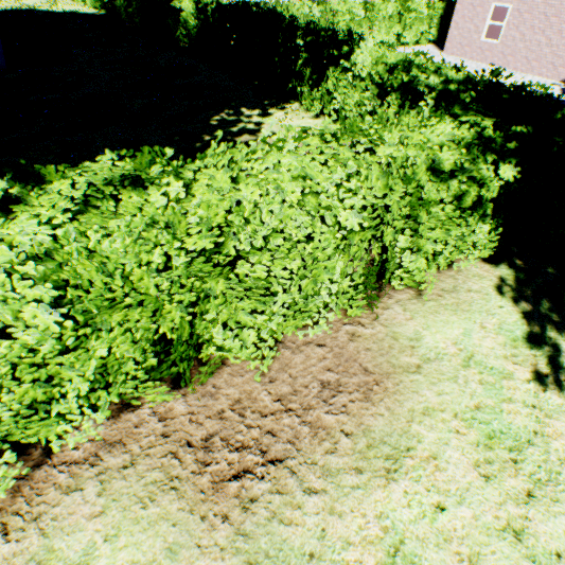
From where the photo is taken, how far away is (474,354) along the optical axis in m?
4.27

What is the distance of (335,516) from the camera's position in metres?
3.13

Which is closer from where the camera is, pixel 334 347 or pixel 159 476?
pixel 159 476

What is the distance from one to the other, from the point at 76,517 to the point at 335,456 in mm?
2341

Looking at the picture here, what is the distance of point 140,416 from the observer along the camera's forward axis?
381cm

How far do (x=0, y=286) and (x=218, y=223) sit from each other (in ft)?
4.82

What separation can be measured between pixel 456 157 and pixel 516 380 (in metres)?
2.78

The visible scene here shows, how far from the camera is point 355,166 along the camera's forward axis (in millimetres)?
3058

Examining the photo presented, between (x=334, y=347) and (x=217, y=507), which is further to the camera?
(x=334, y=347)

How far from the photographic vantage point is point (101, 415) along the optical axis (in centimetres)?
311

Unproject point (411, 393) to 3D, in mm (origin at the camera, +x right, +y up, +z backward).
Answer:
(1514, -1275, -3923)

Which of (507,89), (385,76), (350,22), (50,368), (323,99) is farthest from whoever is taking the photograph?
(350,22)

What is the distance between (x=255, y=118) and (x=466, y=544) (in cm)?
1063

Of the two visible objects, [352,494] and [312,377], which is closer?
[352,494]

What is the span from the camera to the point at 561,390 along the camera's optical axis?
3.91 metres

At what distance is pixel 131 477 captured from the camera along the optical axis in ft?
11.2

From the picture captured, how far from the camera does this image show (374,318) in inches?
185

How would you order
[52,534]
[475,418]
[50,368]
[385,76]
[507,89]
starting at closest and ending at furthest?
[50,368], [52,534], [475,418], [507,89], [385,76]

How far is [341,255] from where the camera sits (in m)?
3.78

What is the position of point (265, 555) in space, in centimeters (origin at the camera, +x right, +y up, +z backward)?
(-12, -224, -297)

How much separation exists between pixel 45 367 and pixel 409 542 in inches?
132

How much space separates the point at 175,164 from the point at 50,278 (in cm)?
145

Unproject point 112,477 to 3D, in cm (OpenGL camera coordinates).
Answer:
(-157, -180, -341)
